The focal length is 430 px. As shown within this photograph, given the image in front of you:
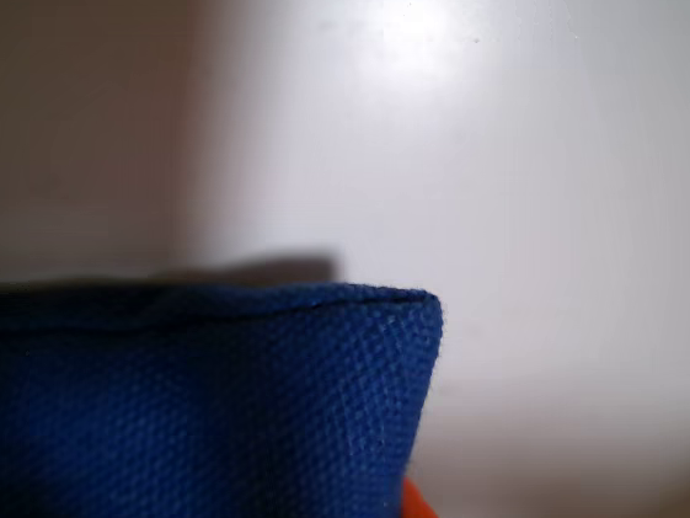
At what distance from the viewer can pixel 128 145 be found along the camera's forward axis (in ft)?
0.30

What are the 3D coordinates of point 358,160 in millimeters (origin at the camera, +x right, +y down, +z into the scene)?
(3, -23, 101)

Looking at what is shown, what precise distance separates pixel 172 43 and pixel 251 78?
0.02 meters

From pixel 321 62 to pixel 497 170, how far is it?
0.05 meters

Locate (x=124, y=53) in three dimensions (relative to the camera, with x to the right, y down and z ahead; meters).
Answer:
(-0.044, -0.041, 0.085)

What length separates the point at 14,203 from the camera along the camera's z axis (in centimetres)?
9.2

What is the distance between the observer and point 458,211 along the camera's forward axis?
0.11 meters

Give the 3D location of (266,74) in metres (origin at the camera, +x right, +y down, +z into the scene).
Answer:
(-0.017, -0.039, 0.091)

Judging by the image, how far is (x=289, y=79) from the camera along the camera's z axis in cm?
9.2

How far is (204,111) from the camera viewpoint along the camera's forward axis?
9.1cm

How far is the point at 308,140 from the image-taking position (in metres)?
0.10

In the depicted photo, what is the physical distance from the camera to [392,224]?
108 mm

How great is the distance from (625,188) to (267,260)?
0.323 feet

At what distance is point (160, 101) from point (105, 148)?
0.051 ft

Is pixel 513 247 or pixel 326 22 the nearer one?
pixel 326 22

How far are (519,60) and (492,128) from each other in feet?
0.05

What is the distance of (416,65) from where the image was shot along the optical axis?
0.315 ft

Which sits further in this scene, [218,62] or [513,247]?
[513,247]

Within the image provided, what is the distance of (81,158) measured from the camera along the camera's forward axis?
0.09 meters
